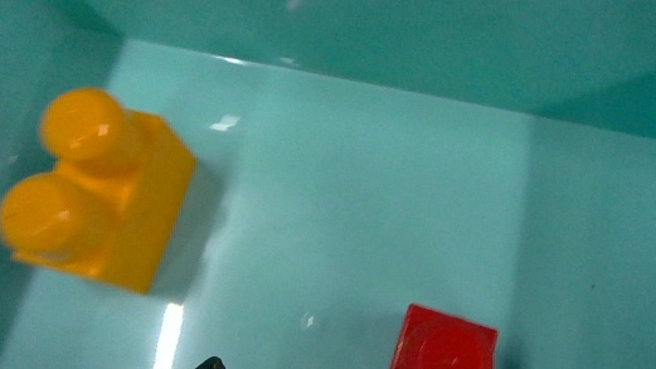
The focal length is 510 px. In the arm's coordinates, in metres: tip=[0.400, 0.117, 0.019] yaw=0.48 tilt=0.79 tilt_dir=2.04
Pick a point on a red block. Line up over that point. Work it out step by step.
Red block: at (442, 364)
Where the gripper would land: (423, 367)
Offset right in the image ≈ 0.006 m
Offset up in the image ≈ 0.000 m
Image right, in the arm's axes = (cos(yaw), sin(yaw)) = (cos(0.48), sin(0.48)) = (0.887, 0.462)
Image up, in the arm's axes = (-sin(yaw), cos(yaw)) = (-0.462, 0.887)
Move = offset right * image right + offset up * image up = 0.006 * (0.887, 0.462) + 0.000 * (-0.462, 0.887) = (0.005, 0.003) m
Target = tip + move = (0.400, 0.117) + (0.005, 0.003) = (0.405, 0.120) m
Distance to move = sqrt(0.005^2 + 0.003^2) = 0.006 m
Lined up already (within 0.02 m)? 0.006 < 0.02, so yes
